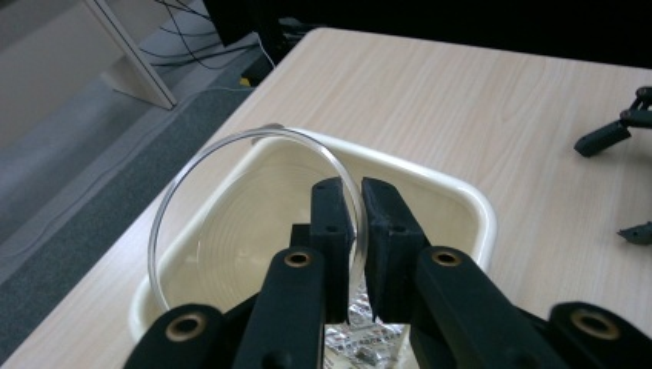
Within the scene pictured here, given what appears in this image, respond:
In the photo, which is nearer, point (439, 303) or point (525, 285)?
point (439, 303)

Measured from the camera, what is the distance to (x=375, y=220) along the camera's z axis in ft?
0.29

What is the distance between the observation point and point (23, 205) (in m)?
1.47

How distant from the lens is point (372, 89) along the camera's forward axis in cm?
45.9

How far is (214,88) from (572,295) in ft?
5.47

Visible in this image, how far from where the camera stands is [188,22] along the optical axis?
2.08 metres

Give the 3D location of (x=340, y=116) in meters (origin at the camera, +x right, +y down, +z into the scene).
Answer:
(0.019, -0.091, 0.443)

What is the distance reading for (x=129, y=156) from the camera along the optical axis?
1.50 meters

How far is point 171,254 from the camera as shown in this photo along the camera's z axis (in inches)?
7.47

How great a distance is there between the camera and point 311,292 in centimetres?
6.1

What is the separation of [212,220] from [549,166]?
332 millimetres

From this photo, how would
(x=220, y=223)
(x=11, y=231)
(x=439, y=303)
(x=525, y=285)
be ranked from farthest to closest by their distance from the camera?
(x=11, y=231)
(x=525, y=285)
(x=220, y=223)
(x=439, y=303)

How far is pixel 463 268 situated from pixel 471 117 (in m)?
0.37

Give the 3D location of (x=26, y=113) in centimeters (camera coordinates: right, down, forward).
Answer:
(-109.0, -26.2, 120.6)

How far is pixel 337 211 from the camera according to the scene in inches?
3.54

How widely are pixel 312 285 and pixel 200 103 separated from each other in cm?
169.9

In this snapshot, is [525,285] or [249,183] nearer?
[249,183]
